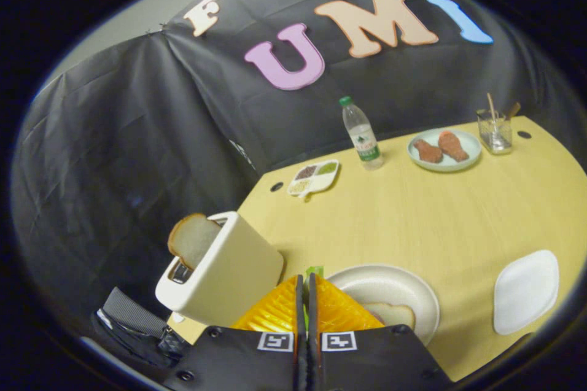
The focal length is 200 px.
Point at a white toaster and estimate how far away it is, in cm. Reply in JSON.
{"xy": [225, 275], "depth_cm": 25.3}
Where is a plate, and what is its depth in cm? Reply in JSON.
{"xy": [397, 283], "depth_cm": 25.5}
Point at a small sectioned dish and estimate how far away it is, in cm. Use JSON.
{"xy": [315, 177], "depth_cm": 64.1}
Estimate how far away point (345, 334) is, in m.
0.065
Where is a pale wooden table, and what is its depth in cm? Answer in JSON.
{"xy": [434, 216], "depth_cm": 34.3}
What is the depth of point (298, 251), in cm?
41.7
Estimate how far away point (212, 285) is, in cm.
22.9
